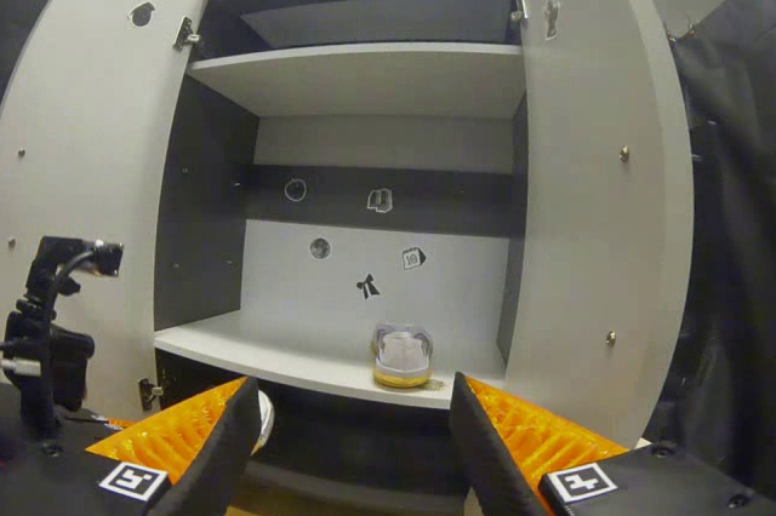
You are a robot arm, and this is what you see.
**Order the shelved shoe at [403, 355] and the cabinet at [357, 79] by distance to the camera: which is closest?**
the shelved shoe

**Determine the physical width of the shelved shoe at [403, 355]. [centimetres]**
6.7 centimetres

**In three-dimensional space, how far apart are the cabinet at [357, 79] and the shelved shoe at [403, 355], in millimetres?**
424 millimetres

